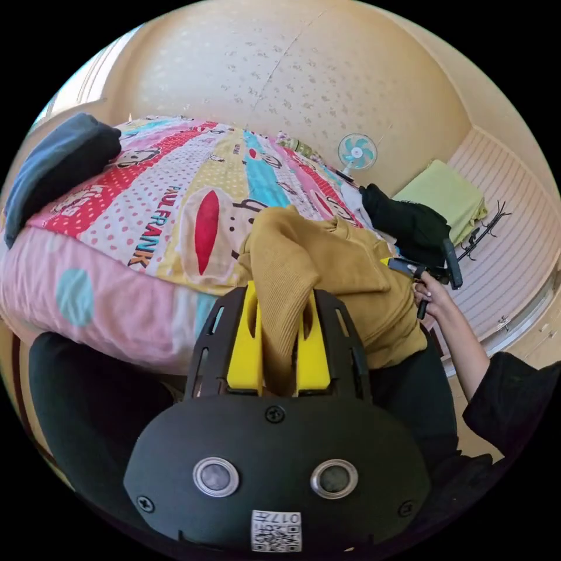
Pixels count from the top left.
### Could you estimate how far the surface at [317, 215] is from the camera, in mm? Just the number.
491

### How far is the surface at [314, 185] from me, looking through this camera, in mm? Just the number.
711

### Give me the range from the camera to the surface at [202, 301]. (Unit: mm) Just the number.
183

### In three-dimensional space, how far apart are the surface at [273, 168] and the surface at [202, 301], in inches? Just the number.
26.7

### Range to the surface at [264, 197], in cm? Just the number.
38.2

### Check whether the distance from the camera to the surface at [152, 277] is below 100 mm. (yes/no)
No.

